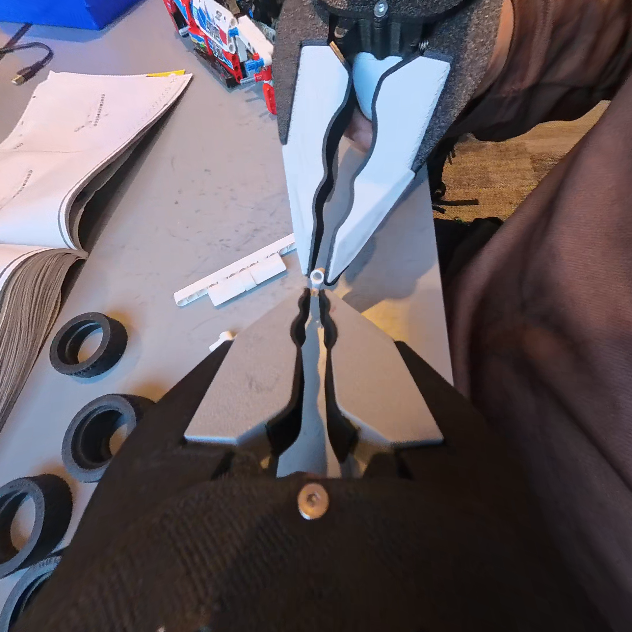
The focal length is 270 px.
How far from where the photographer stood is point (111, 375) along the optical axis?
177 millimetres

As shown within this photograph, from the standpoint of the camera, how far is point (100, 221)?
23.5cm

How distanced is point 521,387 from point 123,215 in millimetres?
322

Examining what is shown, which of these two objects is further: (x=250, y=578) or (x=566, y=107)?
(x=566, y=107)

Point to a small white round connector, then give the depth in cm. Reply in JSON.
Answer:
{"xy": [317, 274], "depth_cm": 14.5}

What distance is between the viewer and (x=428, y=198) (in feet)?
0.659

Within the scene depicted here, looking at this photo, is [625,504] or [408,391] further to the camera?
[625,504]

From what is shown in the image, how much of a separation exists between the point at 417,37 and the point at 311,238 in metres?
0.091

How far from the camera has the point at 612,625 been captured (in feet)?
0.371

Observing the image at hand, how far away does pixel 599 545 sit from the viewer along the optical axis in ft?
0.362

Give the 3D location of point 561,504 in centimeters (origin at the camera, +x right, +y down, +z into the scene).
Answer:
(11.5, 8.8, 12.4)

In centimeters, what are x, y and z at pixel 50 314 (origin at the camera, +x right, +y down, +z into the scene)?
(-19.6, -0.1, 19.6)

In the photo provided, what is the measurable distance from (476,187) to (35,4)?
4.050 feet

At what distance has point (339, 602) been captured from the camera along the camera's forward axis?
39 millimetres

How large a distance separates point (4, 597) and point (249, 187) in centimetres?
29.0

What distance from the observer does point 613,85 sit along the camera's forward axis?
0.210m

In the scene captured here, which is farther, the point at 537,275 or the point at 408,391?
the point at 537,275

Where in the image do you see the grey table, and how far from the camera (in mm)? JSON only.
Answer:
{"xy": [191, 205], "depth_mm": 230}

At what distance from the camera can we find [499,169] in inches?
41.90
